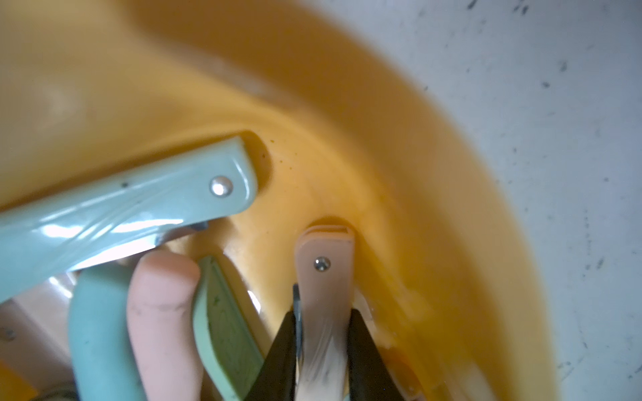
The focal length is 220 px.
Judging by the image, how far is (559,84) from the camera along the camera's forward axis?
8.0 centimetres

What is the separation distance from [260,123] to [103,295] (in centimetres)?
7.3

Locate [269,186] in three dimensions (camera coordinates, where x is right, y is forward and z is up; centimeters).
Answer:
(-1.7, 8.1, 0.4)

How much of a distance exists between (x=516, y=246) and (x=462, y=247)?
0.025 metres

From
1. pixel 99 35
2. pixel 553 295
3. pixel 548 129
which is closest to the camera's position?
pixel 99 35

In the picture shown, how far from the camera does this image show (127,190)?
6.9 centimetres

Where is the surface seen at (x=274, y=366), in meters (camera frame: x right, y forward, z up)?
(-0.013, 0.066, -0.046)

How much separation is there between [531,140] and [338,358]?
0.106m

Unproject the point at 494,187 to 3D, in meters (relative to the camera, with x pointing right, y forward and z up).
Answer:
(0.070, 0.089, 0.004)

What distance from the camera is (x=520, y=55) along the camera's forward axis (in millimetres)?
77

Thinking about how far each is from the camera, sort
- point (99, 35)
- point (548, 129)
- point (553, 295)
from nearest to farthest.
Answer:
point (99, 35)
point (548, 129)
point (553, 295)

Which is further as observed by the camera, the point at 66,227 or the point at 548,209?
the point at 548,209

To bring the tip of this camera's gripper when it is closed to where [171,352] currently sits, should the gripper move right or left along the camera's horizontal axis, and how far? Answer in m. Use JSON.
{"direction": "left", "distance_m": 0.050}

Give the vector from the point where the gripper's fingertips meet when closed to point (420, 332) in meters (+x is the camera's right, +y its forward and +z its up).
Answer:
(0.048, 0.011, -0.009)

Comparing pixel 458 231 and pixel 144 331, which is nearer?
pixel 144 331

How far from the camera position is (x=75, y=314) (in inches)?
2.85

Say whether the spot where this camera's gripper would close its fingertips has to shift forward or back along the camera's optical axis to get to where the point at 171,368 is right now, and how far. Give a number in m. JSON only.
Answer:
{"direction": "back", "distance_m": 0.019}

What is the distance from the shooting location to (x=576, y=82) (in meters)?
0.081

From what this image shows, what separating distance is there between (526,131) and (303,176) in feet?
0.280

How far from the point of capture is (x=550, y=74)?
7.9 centimetres

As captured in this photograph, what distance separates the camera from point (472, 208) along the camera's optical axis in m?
0.091

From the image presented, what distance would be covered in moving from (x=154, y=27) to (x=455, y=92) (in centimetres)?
9.7

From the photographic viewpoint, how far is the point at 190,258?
0.078 m

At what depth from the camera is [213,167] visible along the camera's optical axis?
7.0 cm

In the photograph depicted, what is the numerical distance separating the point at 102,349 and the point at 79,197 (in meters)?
0.047

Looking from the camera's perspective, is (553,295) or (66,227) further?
(553,295)

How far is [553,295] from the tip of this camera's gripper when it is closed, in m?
0.113
